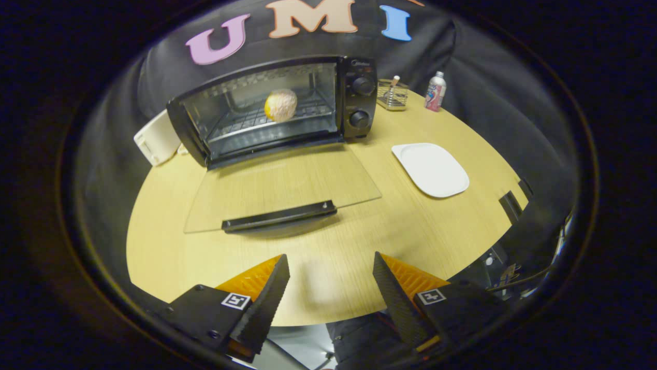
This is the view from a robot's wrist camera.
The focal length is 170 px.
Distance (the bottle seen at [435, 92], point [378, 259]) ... 606 mm
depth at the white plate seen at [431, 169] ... 278 mm
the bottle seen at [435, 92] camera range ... 402 mm
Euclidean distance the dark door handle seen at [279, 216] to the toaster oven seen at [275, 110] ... 180 mm
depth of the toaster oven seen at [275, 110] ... 230 mm
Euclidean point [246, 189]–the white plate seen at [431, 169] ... 337 mm
